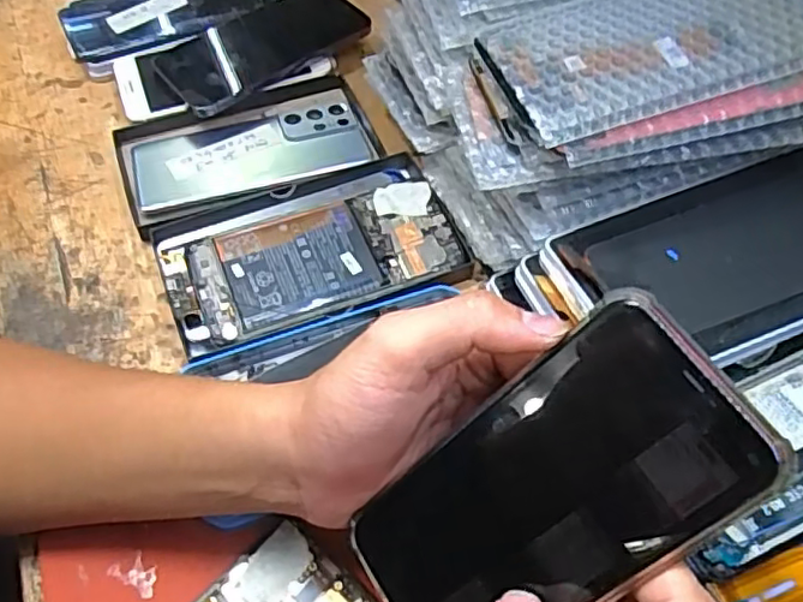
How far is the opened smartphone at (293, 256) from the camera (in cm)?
43.4
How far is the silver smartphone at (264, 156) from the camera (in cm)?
50.7
